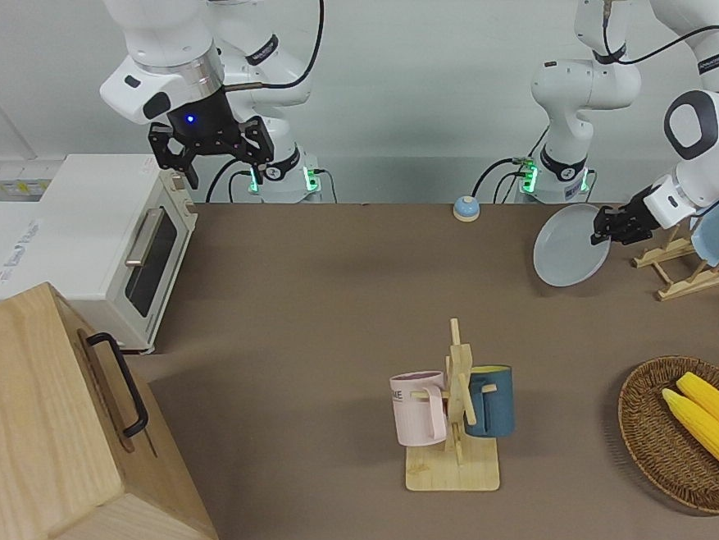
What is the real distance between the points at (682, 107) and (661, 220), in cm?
18.2
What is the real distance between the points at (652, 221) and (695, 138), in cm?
15.9
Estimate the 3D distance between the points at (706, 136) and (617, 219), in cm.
20.9
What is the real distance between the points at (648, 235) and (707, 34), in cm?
35.7
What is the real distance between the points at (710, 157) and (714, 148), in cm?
1.6
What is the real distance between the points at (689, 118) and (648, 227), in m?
0.199
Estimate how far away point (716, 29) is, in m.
0.845
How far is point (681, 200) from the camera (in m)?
0.843
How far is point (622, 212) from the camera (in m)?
0.941
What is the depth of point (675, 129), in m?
0.822
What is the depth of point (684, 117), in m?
0.809
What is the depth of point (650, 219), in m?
0.904
